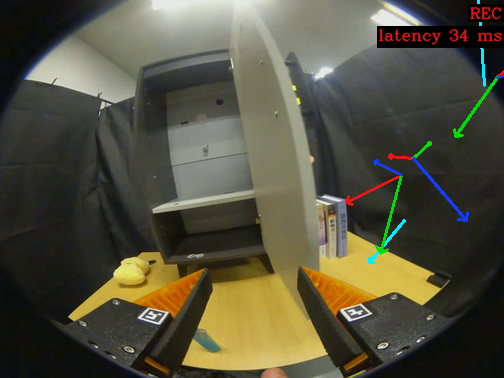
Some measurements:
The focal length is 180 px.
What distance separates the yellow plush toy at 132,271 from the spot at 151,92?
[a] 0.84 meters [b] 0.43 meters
[a]

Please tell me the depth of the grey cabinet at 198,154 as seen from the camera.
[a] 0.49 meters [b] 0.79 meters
[b]

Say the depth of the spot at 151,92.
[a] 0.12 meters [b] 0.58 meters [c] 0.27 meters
[b]

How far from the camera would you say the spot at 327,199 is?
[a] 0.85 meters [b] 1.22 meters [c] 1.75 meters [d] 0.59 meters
[d]

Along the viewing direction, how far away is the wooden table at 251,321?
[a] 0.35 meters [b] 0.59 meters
[a]

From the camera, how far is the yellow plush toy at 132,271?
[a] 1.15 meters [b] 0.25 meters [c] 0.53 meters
[c]

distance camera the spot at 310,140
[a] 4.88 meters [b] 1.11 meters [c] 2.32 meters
[b]

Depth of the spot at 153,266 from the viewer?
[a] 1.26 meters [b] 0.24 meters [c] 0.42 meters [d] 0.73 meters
[d]

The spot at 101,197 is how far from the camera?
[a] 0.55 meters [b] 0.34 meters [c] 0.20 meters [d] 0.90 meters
[d]

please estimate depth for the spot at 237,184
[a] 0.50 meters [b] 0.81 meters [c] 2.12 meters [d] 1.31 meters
[b]

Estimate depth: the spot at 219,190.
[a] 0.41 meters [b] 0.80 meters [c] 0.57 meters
[b]

